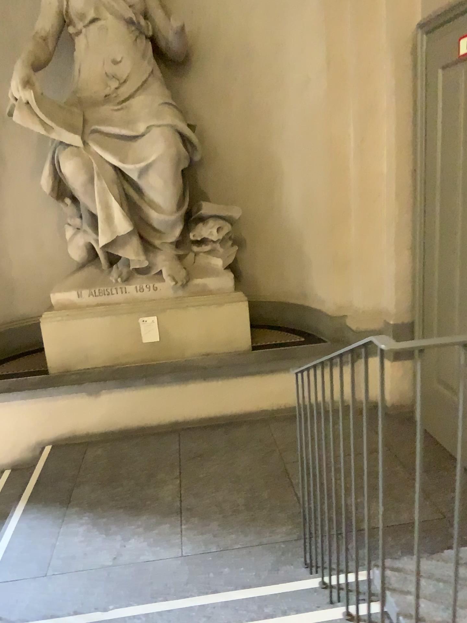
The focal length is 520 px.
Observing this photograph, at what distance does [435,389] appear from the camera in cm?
345

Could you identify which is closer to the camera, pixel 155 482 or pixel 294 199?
pixel 155 482

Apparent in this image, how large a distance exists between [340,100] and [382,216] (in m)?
0.92

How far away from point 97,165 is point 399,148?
2.14 meters

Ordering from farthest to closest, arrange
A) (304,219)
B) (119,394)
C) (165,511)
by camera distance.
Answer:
1. (304,219)
2. (119,394)
3. (165,511)

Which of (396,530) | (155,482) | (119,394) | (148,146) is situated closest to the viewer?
(396,530)

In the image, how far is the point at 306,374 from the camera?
2.07 metres

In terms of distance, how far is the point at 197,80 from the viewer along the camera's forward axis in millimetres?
4895

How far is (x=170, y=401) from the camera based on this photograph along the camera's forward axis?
4043 mm

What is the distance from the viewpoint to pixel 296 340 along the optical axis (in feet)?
14.9

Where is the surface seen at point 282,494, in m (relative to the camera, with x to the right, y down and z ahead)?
(0.29, 1.12, 3.16)

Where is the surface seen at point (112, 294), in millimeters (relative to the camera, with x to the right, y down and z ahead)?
(-968, -120, 4098)

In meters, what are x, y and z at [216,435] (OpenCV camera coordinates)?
(-0.14, 0.96, 3.94)

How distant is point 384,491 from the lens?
3125 millimetres

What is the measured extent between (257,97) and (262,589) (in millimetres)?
3791

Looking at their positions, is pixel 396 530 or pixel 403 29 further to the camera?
pixel 403 29

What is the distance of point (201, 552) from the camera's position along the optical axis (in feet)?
8.87

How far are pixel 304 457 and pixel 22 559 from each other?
167 centimetres

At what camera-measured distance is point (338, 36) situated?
3762 millimetres

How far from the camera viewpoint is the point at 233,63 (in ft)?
14.9

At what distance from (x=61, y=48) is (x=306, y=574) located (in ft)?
13.1

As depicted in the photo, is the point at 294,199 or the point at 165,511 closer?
the point at 165,511

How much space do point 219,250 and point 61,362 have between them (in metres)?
1.54
